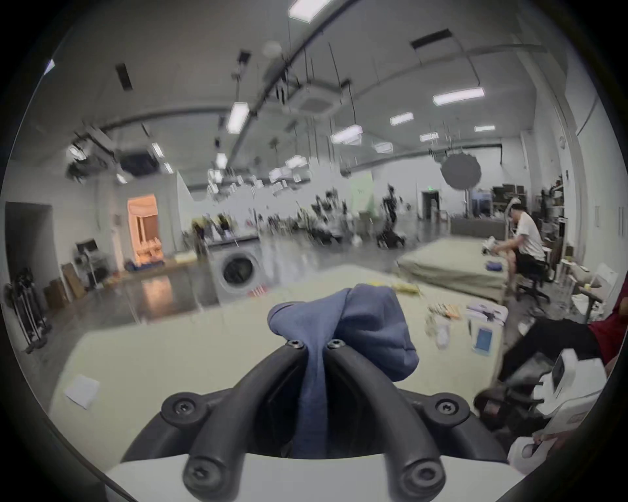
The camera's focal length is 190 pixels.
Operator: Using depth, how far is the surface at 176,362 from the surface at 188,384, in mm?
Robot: about 134 millimeters
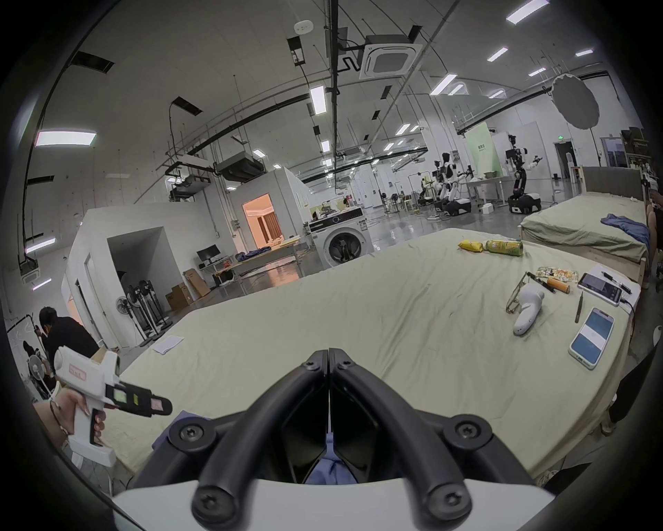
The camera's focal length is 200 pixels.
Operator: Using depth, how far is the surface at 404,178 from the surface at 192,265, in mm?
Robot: about 8244 millimeters
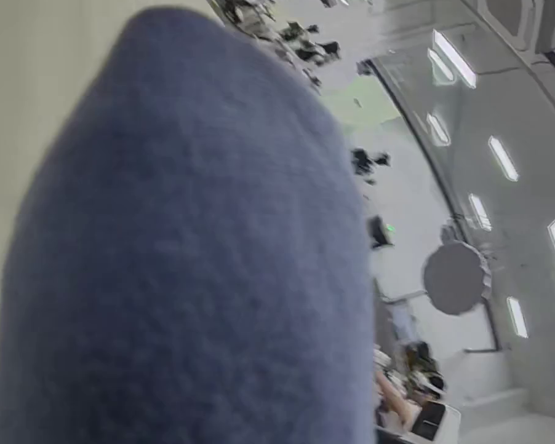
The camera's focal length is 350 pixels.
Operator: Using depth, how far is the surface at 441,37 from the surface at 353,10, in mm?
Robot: about 2023 millimeters
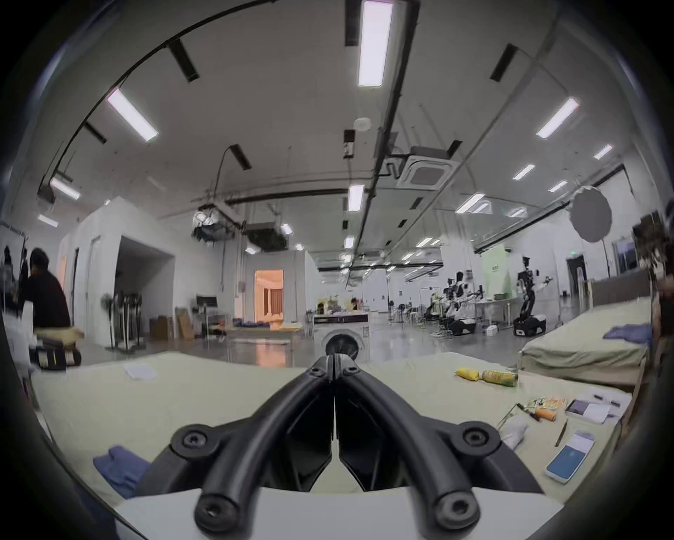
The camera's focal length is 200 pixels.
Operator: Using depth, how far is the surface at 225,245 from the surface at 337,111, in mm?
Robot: about 5662 millimeters
